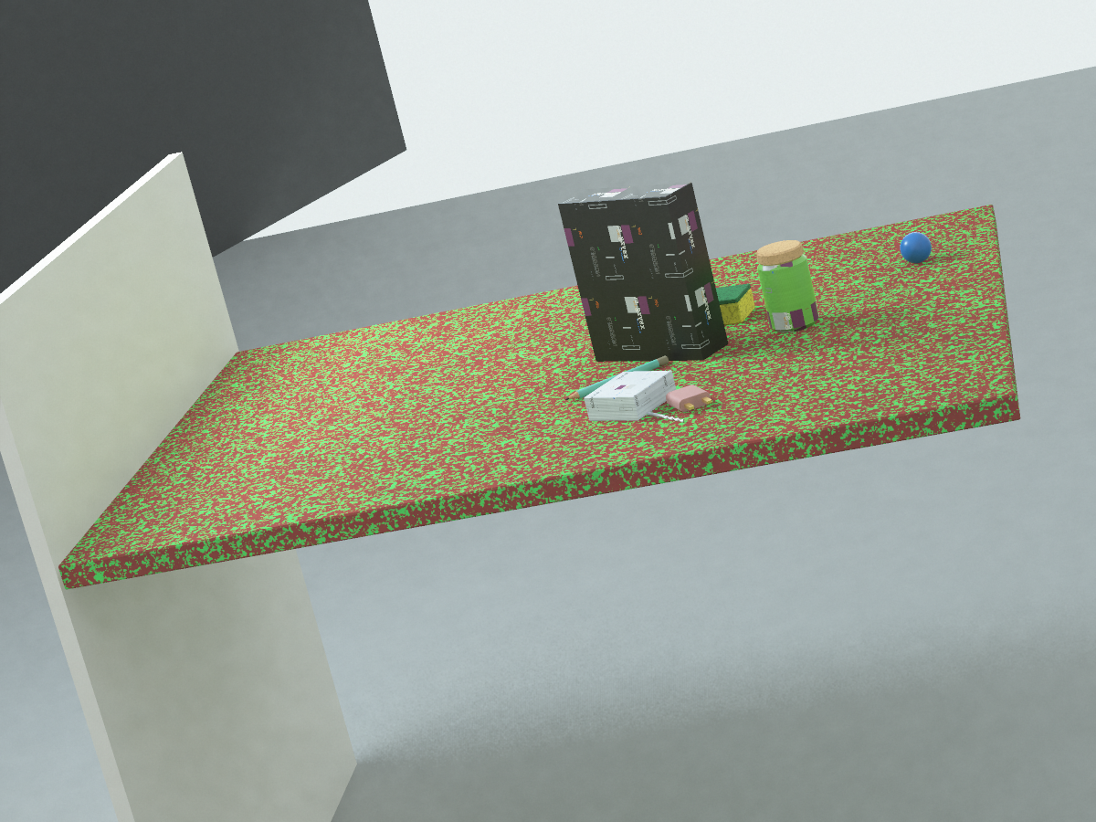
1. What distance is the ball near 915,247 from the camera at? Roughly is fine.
Around 3.2 m.
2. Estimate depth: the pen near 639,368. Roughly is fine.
Around 3.1 m.
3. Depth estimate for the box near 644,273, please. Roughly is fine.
Around 3.1 m.
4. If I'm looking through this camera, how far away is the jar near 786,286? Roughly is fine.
Around 3.1 m.
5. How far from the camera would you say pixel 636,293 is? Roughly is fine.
Around 3.1 m.
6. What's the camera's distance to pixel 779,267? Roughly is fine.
Around 3.0 m.
